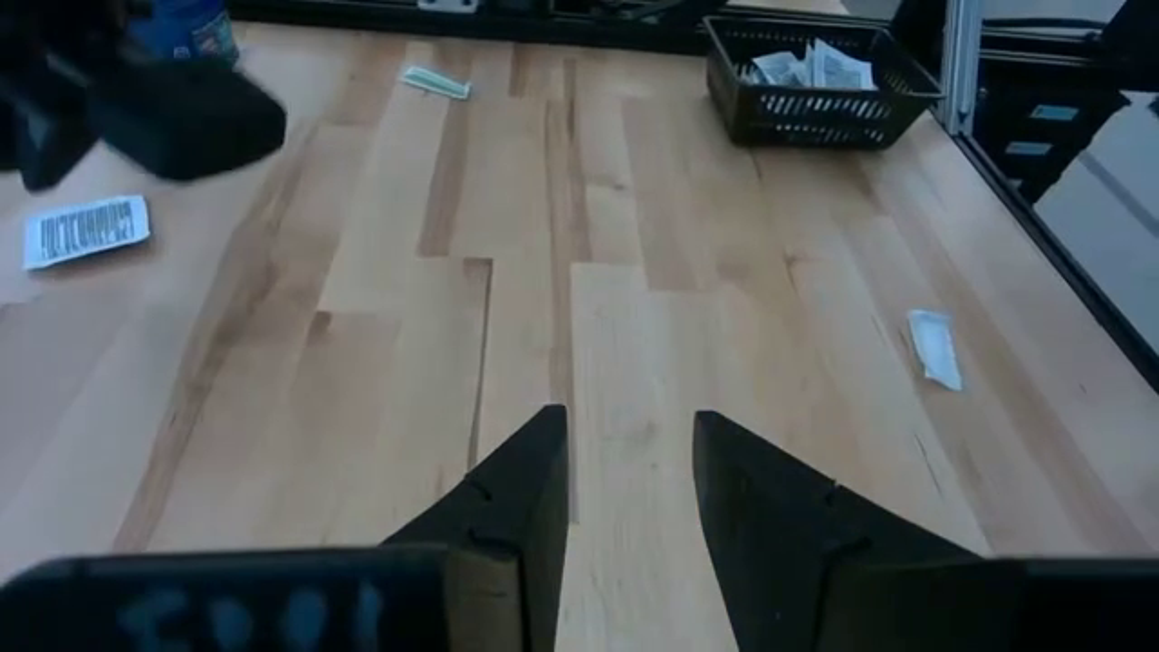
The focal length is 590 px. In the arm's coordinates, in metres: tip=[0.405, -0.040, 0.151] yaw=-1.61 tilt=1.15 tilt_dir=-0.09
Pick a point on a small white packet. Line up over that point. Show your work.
Small white packet: pixel (75, 232)
Going straight down, the gripper lands: below the image
Gap right in the image ≈ -0.275 m
Gap up in the image ≈ 0.196 m
Image right, in the arm's axes = (cos(yaw), sin(yaw)) = (cos(-1.61), sin(-1.61)) = (-0.039, -0.999)
Image up, in the arm's axes = (-sin(yaw), cos(yaw)) = (0.999, -0.039)
Move = gap right × image right + gap up × image up = -0.275 × (-0.039, -0.999) + 0.196 × (0.999, -0.039) = (0.207, 0.267) m
Goal = tip + move = (0.405, -0.040) + (0.207, 0.267) = (0.612, 0.227) m
Distance to move = √(0.207² + 0.267²) = 0.338 m
Lined up already (within 0.02 m)? 0.338 ≥ 0.02, so no
